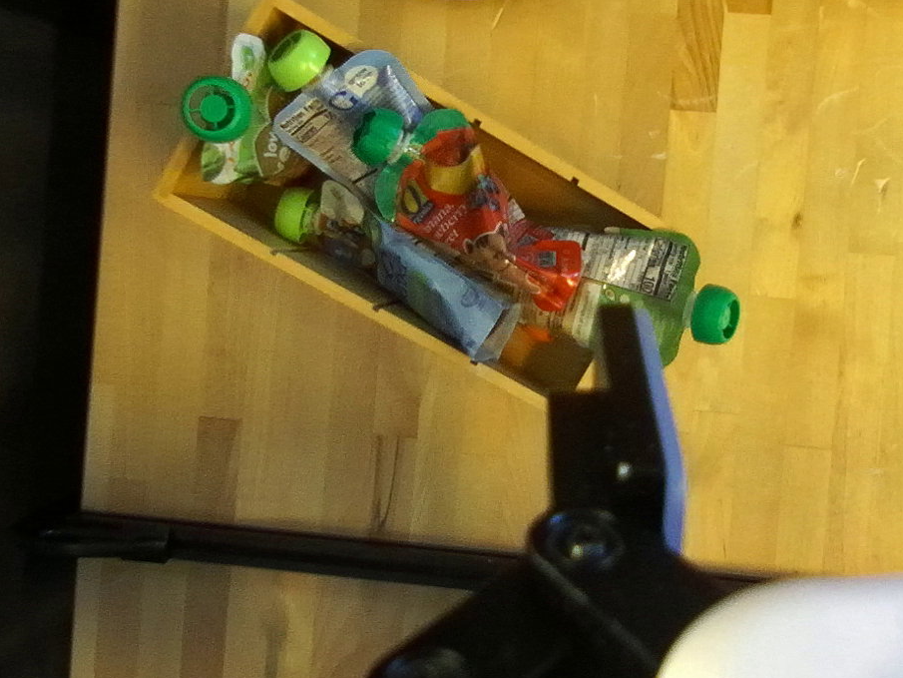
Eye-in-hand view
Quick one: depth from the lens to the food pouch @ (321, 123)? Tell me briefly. 0.571 m.
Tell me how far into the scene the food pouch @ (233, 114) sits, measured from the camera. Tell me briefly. That's 0.499 m.
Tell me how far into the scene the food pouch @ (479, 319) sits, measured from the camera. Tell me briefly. Around 0.563 m.
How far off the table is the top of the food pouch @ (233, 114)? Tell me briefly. Its top is 0.171 m up.
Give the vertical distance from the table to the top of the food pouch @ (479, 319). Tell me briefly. It reaches 0.092 m.
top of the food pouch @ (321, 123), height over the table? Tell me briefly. Its top is 0.130 m up.
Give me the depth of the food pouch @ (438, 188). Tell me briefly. 0.552 m from the camera.
